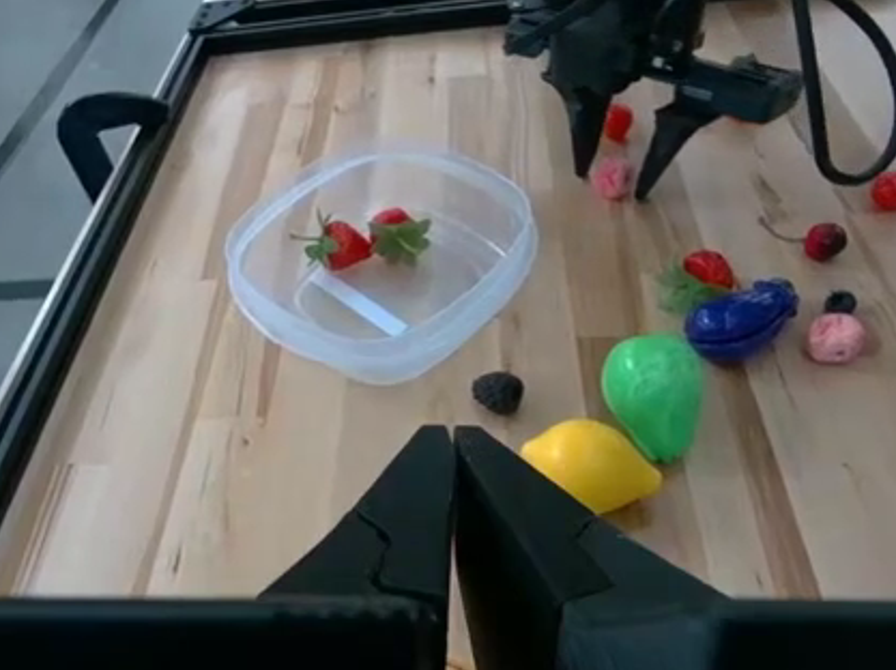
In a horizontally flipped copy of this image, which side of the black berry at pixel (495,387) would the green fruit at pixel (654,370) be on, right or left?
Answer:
left
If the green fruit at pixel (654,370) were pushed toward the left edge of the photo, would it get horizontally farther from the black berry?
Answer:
no
